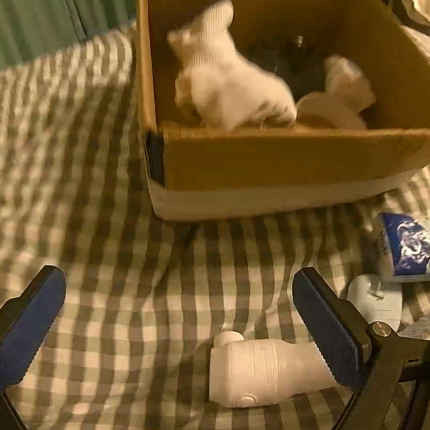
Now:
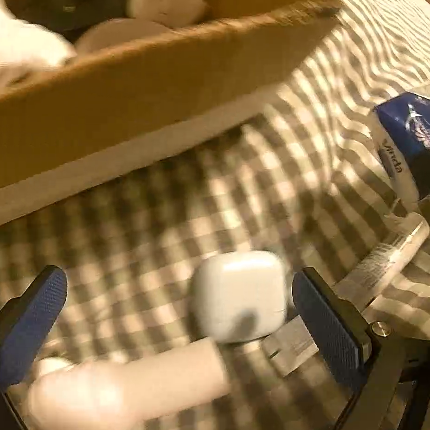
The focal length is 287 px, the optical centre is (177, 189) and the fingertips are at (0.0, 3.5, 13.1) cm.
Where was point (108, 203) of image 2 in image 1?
[298, 225]
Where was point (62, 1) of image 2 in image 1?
[280, 65]
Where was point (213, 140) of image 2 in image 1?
[368, 199]
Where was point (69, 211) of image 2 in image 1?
[266, 224]
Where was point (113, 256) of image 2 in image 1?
[296, 264]
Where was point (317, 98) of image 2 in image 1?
out of view
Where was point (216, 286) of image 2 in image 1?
[362, 296]
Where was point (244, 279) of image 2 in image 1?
[379, 295]
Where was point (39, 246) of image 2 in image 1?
[244, 244]
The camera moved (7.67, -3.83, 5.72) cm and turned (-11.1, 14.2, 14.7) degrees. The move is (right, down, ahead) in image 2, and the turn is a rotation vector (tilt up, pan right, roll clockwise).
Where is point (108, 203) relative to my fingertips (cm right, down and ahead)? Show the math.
In image 1: (298, 225)
Lens distortion: too large to triangulate
Depth by eye ≈ 16.1 cm
Right of the camera = (x - centre x) × depth / focal length = (108 - 177) × 16.1 / 287 = -3.9 cm
Down from the camera = (y - centre y) × depth / focal length = (203 - 189) × 16.1 / 287 = 0.8 cm
Offset = (right, down, depth) - fingertips = (-3.9, 0.8, 16.1) - (0.0, 3.5, 13.1) = (-3.9, -2.7, 3.0) cm
Between the fingers? no
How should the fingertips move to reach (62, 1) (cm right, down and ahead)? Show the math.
In image 1: (280, 65)
Lens distortion: too large to triangulate
Depth by eye ≈ 14.6 cm
Right of the camera ≈ -7.5 cm
Down from the camera ≈ -12.2 cm
Offset = (right, down, depth) - fingertips = (-7.5, -12.2, 14.6) - (0.0, 3.5, 13.1) = (-7.5, -15.7, 1.5) cm
Between the fingers? no
